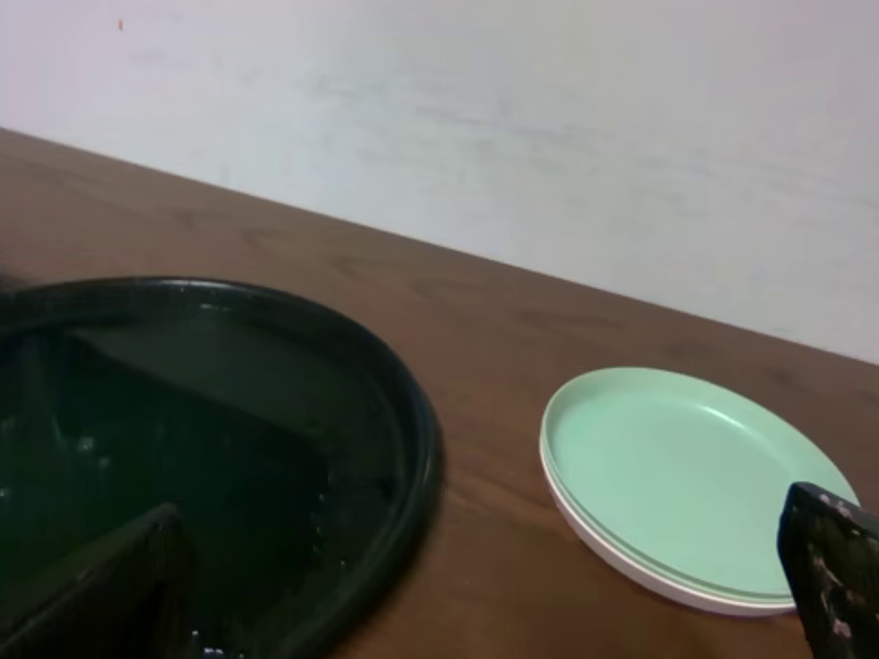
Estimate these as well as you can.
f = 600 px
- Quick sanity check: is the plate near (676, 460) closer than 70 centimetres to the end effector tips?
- yes
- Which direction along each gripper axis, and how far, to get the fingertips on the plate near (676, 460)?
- right 13.3 centimetres, then down 16.8 centimetres, then forward 24.4 centimetres
